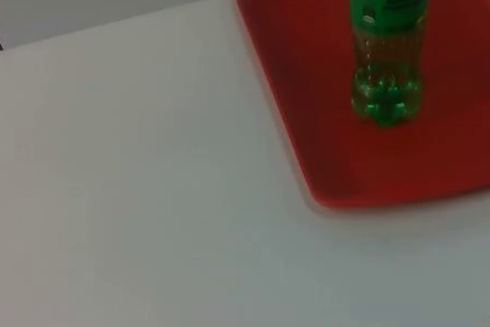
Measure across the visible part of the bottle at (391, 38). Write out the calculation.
Physical span ≈ 5.4 cm
Edge pixels: (353, 38), (423, 38)
Apparent span = 423 − 353 = 70 px
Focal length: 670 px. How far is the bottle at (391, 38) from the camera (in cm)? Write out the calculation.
Distance from the camera = focal length × physical span ÷ apparent span = 670 × 5.4 ÷ 70 = 51.7 cm
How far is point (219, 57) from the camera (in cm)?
66.6
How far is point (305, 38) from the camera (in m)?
0.675
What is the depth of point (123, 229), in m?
0.530
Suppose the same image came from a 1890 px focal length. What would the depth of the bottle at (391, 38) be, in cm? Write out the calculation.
Distance from the camera = focal length × physical span ÷ apparent span = 1890 × 5.4 ÷ 70 = 145.8 cm
